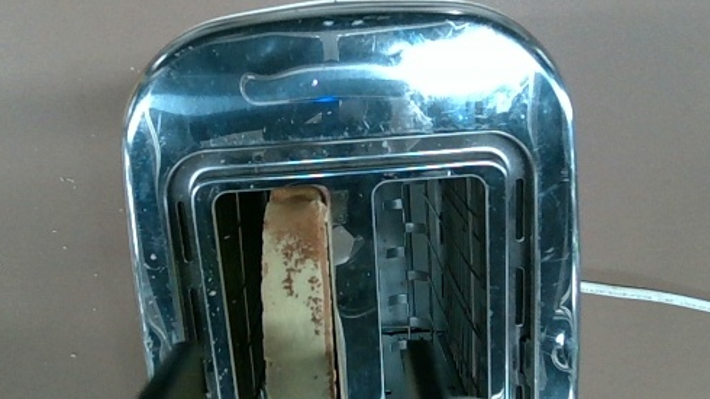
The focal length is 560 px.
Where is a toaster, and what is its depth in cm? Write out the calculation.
Position in the image: (423, 109)
Edge pixels: (133, 263), (577, 243)
Span in pixels = √((577 − 133)² + (263 − 243)²) = 444 px
True span ≈ 14.8 cm
Depth = focal length × true span / span in pixels = 560 × 14.8 / 444 = 18.7 cm
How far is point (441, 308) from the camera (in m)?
0.299
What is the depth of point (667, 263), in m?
0.375
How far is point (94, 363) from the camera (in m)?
0.392
